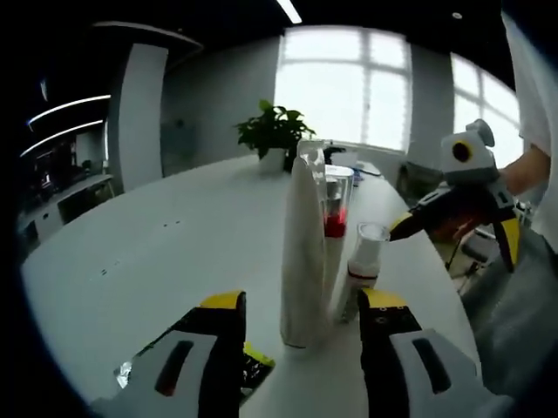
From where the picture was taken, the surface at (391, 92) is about 161 cm away.
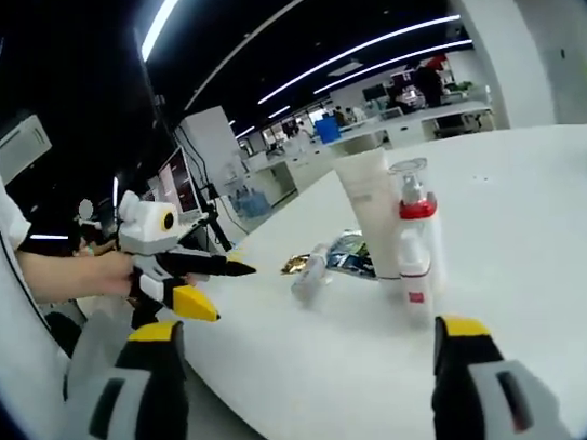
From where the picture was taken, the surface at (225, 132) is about 464 cm away.
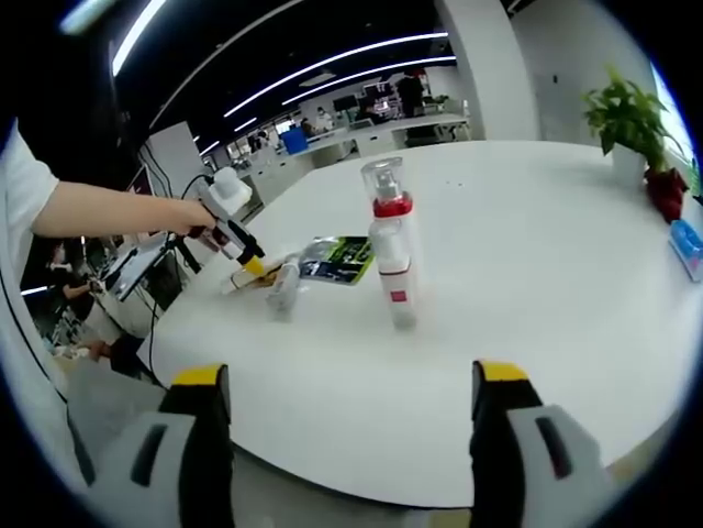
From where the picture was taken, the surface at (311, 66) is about 348 cm away.
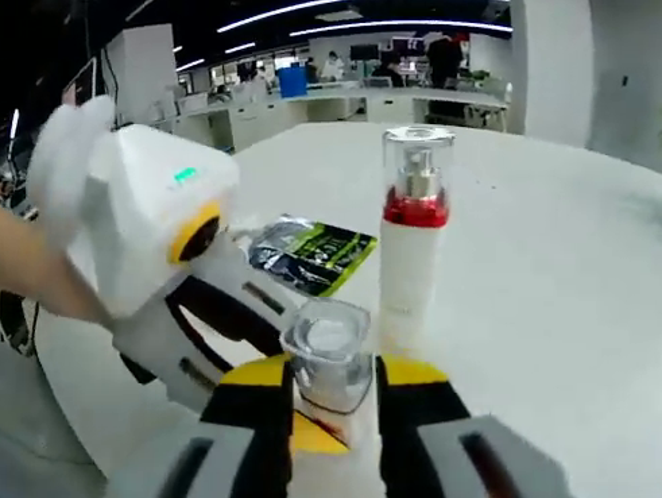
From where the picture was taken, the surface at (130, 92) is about 293 cm away.
